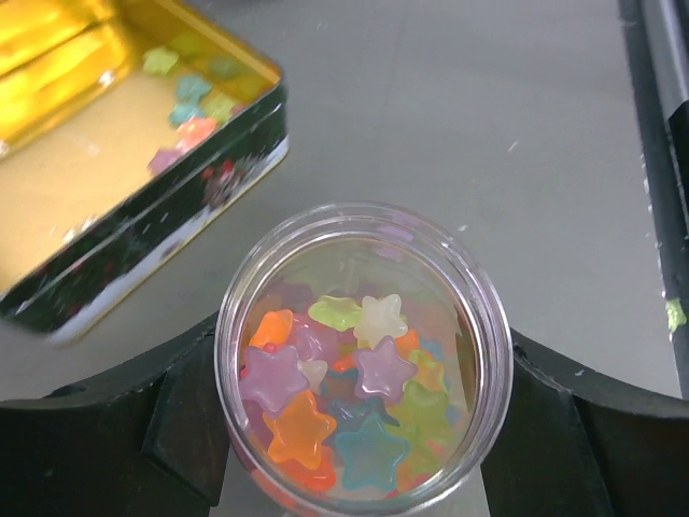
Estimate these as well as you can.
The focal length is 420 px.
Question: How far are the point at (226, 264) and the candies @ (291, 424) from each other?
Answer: 13.4 cm.

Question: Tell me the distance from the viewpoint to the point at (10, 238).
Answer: 21.5 cm.

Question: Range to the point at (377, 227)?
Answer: 11.2 cm.

